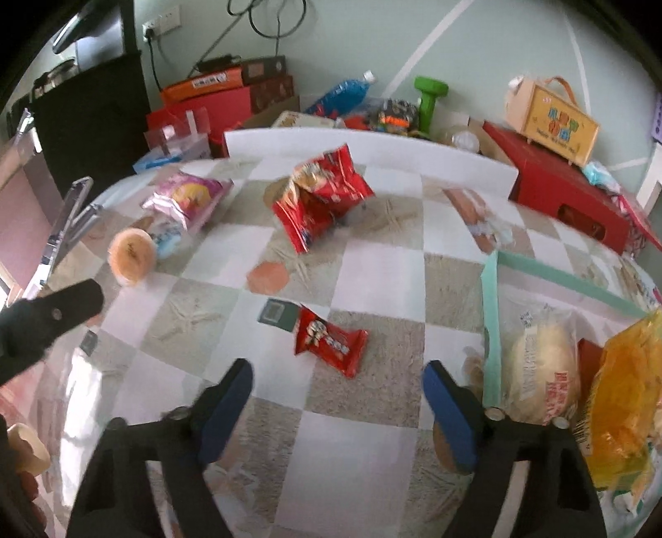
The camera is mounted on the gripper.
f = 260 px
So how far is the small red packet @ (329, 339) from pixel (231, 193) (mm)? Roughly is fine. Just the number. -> 194
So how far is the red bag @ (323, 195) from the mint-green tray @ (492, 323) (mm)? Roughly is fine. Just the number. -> 136
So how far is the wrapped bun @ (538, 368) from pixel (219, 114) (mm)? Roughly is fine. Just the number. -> 556
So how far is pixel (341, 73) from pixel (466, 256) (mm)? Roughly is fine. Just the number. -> 520
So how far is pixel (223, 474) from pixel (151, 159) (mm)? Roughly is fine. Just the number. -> 509
